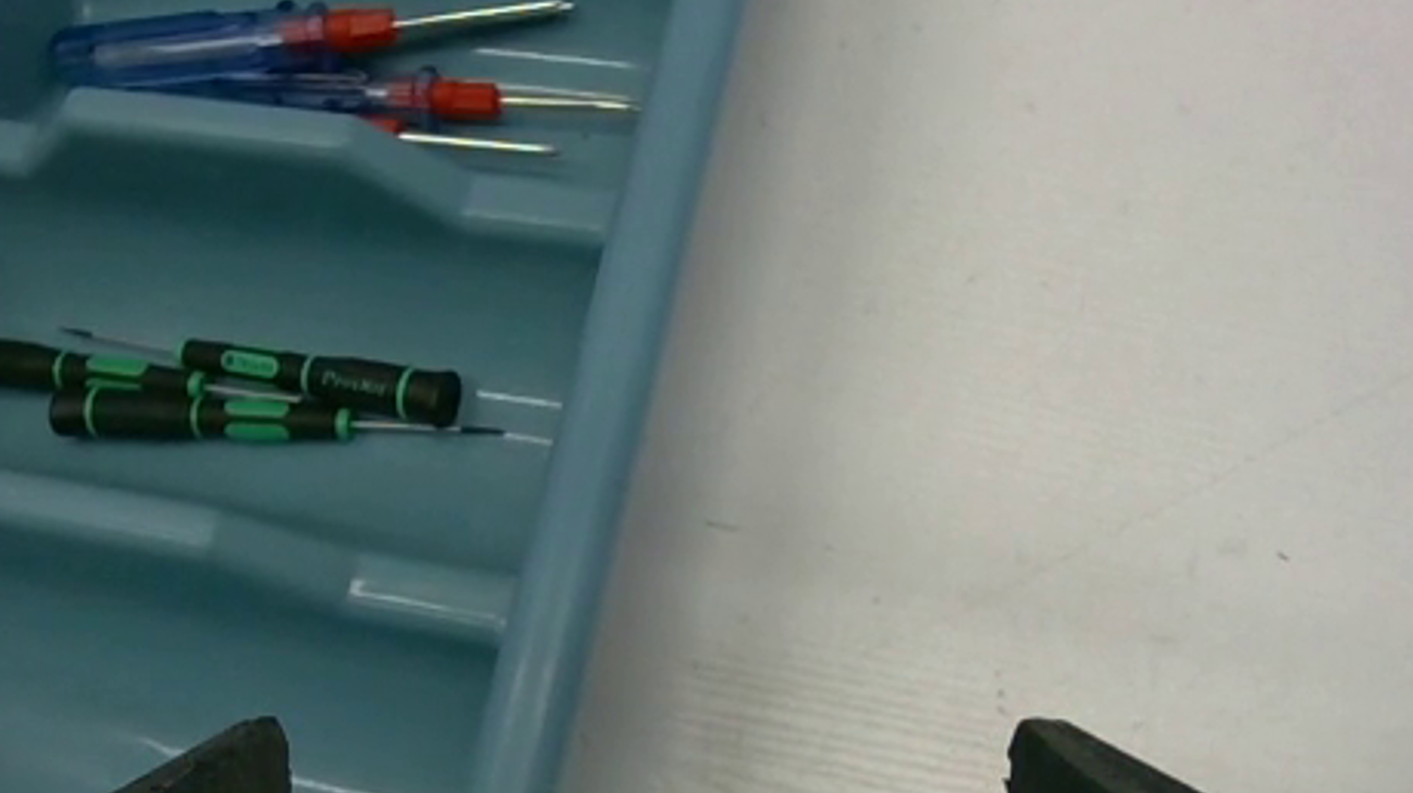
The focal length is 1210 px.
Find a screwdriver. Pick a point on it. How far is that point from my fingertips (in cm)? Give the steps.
Where the fingertips would meet: at (640, 754), depth: about 14.9 cm
Screwdriver: at (173, 47), depth: about 40.5 cm
Forward = object depth - fingertip depth = 40.5 - 14.9 = 25.6 cm
Right of the fingertips: about -16.1 cm
Down from the fingertips: about -19.8 cm
Total distance = sqrt(forward^2 + right^2 + down^2) = sqrt(25.6^2 + (-16.1)^2 + (-19.8)^2) = 36.1 cm
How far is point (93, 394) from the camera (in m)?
0.384
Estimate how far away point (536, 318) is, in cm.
36.8
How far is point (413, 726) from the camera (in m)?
0.342
